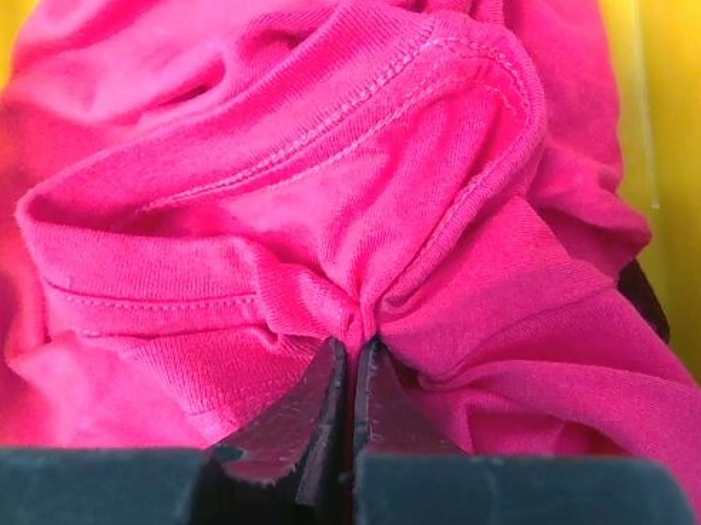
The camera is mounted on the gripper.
(1) Is pixel (385, 347) more in the foreground than pixel (660, 202)?
[A] No [B] Yes
Solution: [B] Yes
(2) Is it pixel (29, 161) or pixel (334, 315) that's closer to the camera?
[A] pixel (334, 315) [B] pixel (29, 161)
Solution: [A] pixel (334, 315)
(3) I need the actual distance from pixel (73, 40) to pixel (29, 161), not the on-screen one.
[A] 77 mm [B] 36 mm
Solution: [B] 36 mm
